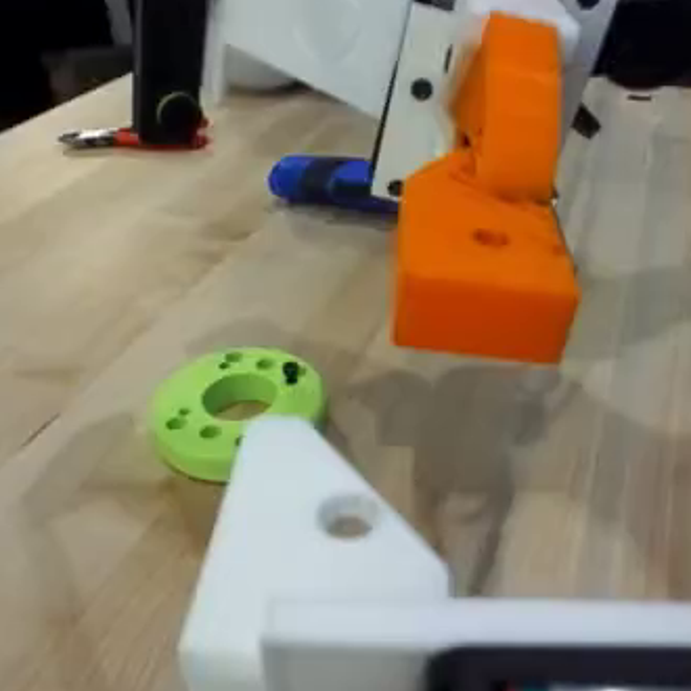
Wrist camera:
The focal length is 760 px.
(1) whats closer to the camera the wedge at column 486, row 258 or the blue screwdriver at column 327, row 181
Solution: The wedge.
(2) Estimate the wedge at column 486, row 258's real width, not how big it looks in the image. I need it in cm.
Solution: 3.7cm.
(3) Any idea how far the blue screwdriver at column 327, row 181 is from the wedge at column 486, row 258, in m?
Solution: 0.460m.
